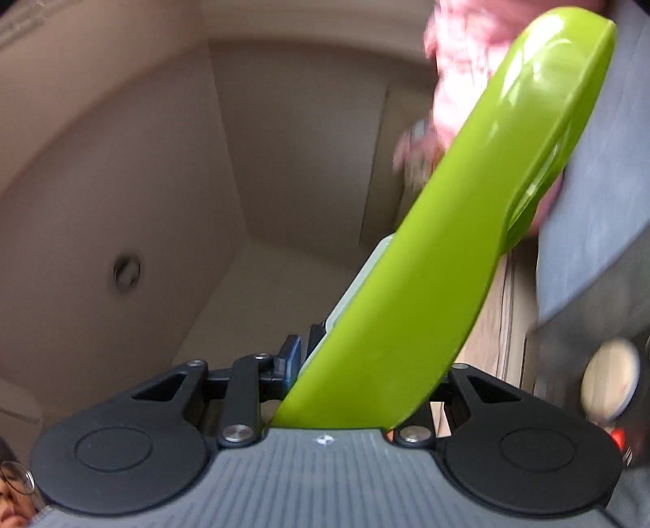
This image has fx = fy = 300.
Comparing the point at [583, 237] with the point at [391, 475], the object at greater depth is the point at [583, 237].
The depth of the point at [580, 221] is 40.9 cm.
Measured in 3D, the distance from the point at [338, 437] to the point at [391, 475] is 1.5 cm.
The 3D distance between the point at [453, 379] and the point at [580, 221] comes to 56.1 cm.
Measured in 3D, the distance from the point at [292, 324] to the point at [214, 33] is 279.2 cm.
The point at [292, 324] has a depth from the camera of 317.0 cm.
